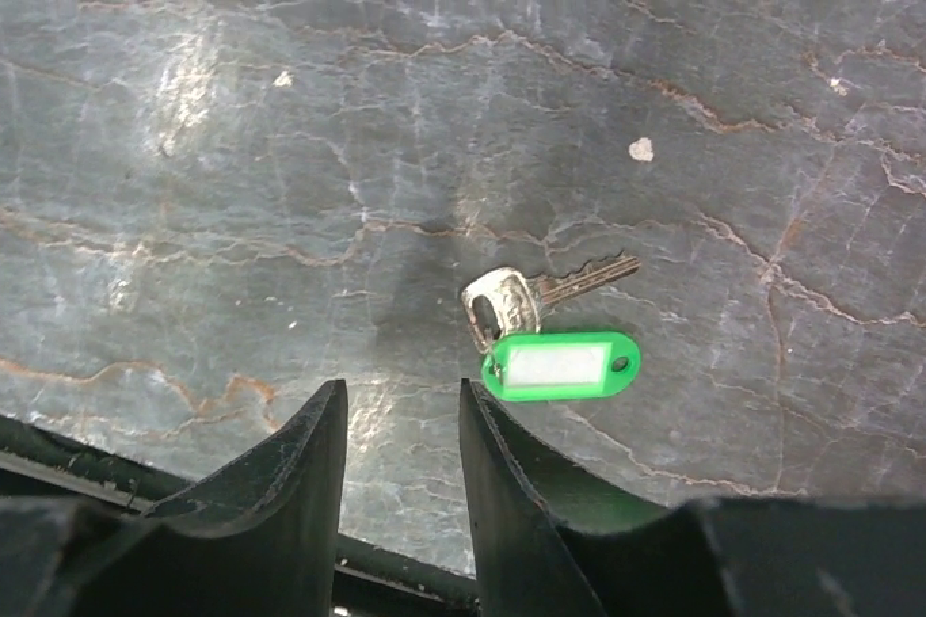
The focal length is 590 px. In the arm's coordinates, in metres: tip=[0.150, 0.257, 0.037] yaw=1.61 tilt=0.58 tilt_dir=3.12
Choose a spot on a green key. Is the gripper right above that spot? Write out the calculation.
Green key: at (559, 365)
Spot straight below the gripper: (399, 356)
Offset right in the picture ~ 0.048 m
Offset up in the picture ~ -0.003 m
Picture right, in the arm's axes = (cos(yaw), sin(yaw)) = (cos(1.61), sin(1.61)) = (-0.039, 0.999)
Picture up, in the arm's axes = (-sin(yaw), cos(yaw)) = (-0.999, -0.039)
Move = offset right * picture right + offset up * picture up = 0.048 * (-0.039, 0.999) + (-0.003) * (-0.999, -0.039) = (0.001, 0.048) m
New position = tip + move = (0.150, 0.257) + (0.001, 0.048) = (0.151, 0.305) m
Length of the move = sqrt(0.001**2 + 0.048**2) = 0.048 m
Lined up (within 0.02 m)? 0.048 >= 0.02, so no
